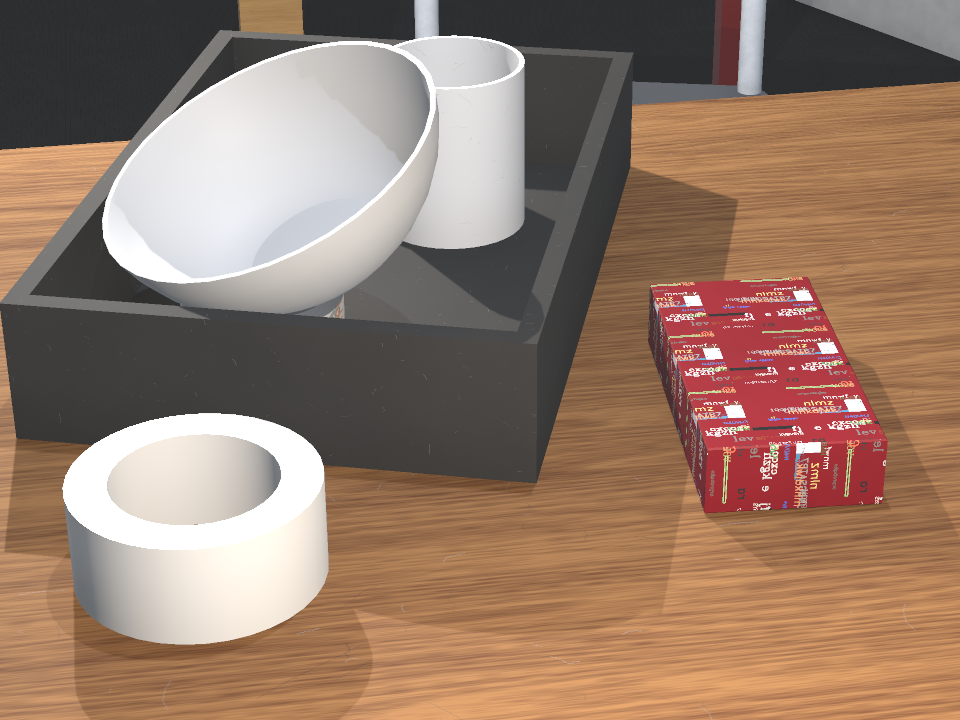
[request] Given 210cm, is the box near column 764, row 396 nearer the camera than that?
[reply] Yep.
[request] Depth-wise, how much farther is the point at column 489, row 324 than the point at column 832, row 445?
[reply] 17.4cm.
[request] Checking: how far is the bowl near column 280, row 180 from my camera right now?
[reply] 118.9cm.
[request] What depth does the camera see the point at column 438, row 317 at?
[reply] 119.8cm.
